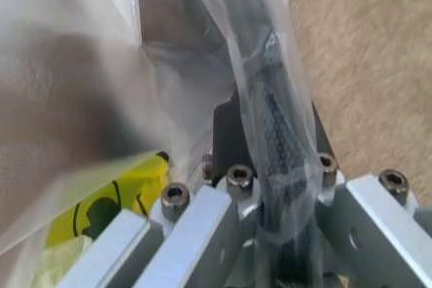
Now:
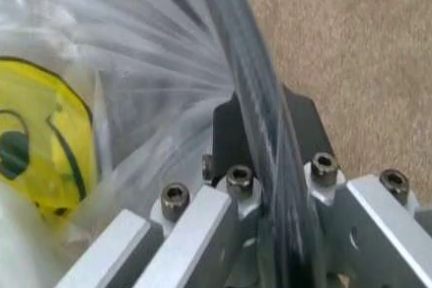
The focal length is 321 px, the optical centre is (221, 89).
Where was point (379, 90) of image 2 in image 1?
[393, 104]
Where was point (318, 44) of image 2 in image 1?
[328, 53]
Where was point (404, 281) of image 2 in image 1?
on the gripper
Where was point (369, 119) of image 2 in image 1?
[383, 136]
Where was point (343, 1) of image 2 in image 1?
[354, 6]
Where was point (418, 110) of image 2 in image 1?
out of view
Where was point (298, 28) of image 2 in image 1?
[306, 34]
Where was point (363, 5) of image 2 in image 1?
[375, 11]
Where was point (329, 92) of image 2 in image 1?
[341, 105]
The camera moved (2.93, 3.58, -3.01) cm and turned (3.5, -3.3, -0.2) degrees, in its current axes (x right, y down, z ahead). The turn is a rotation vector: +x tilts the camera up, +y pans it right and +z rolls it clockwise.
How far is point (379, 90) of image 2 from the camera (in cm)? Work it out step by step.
Match in image 1: (393, 104)
Lens distortion: small
With the camera's turn undone = (393, 104) rotated by (-3.5, 3.3, 0.2) degrees = (418, 125)
Disparity in x = 418 - 379 = 39 px
Pixels from centre = 418 - 221 = 197 px
Depth = (focal length * move right - pixels from centre * move ahead) / disparity = (321 * 2.93 - 197 * (-3.01)) / 39 = (940.53 - (-592.97)) / 39 = 1533.5 / 39 = 39.3 cm
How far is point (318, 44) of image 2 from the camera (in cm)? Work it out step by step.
Match in image 1: (328, 53)
Lens distortion: small, but non-square pixels can throw off triangulation
Depth by eye ~ 42.9 cm
